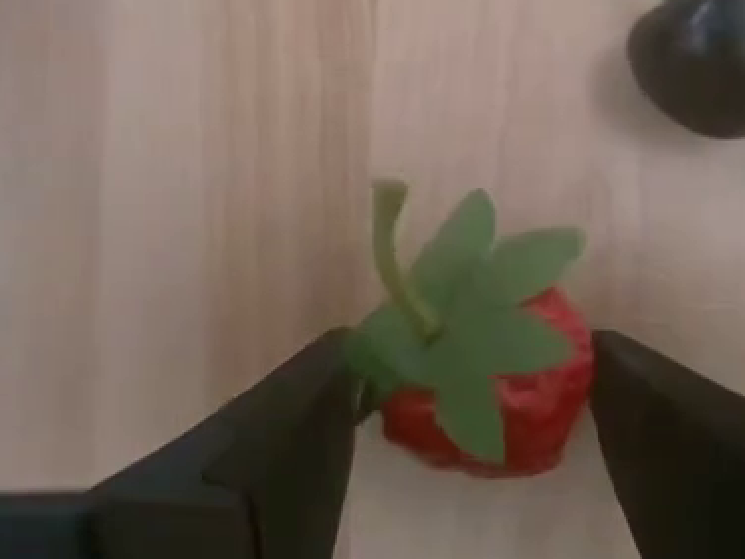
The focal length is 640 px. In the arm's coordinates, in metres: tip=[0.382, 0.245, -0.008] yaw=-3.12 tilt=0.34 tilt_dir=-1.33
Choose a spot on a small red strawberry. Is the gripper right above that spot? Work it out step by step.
Small red strawberry: pixel (470, 351)
Spot straight below the gripper: (485, 367)
Error right in the picture ≈ -0.003 m
Error up in the picture ≈ 0.005 m
Picture right, in the arm's axes = (cos(yaw), sin(yaw)) = (cos(-3.12), sin(-3.12)) = (-1.000, -0.022)
Picture up, in the arm's axes = (-sin(yaw), cos(yaw)) = (0.022, -1.000)
Move = error right × picture right + error up × picture up = -0.003 × (-1.000, -0.022) + 0.005 × (0.022, -1.000) = (0.003, -0.005) m
New position = tip + move = (0.382, 0.245) + (0.003, -0.005) = (0.385, 0.240) m
Length of the move = √(0.003² + (-0.005)²) = 0.006 m
Lined up (within 0.02 m)? 0.006 < 0.02, so yes
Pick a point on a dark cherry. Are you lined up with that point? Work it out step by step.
Dark cherry: pixel (722, 44)
Spot straight below the gripper: (485, 367)
Error right in the picture ≈ 0.031 m
Error up in the picture ≈ 0.048 m
Picture right, in the arm's axes = (cos(yaw), sin(yaw)) = (cos(-3.12), sin(-3.12)) = (-1.000, -0.022)
Picture up, in the arm's axes = (-sin(yaw), cos(yaw)) = (0.022, -1.000)
Move = error right × picture right + error up × picture up = 0.031 × (-1.000, -0.022) + 0.048 × (0.022, -1.000) = (-0.030, -0.049) m
New position = tip + move = (0.382, 0.245) + (-0.030, -0.049) = (0.352, 0.196) m
Length of the move = √((-0.030)² + (-0.049)²) = 0.057 m
Lined up (within 0.02 m)? 0.057 ≥ 0.02, so no
